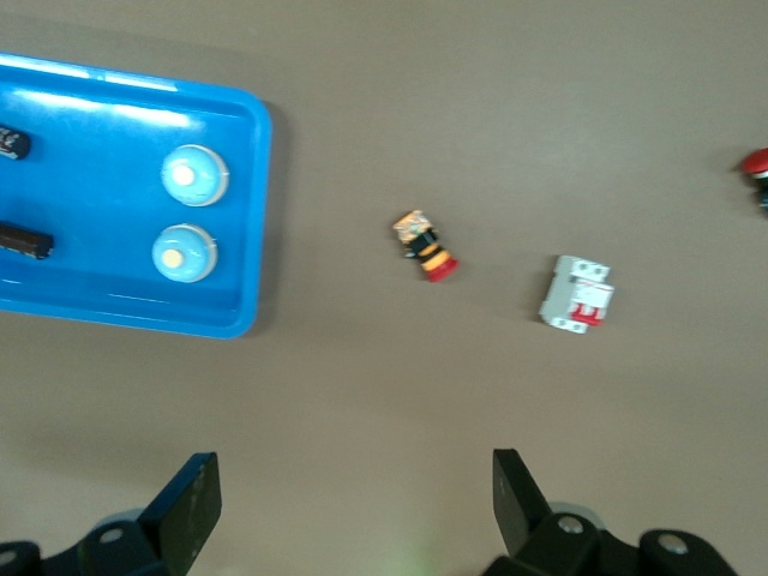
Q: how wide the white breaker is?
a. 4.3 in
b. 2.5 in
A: b
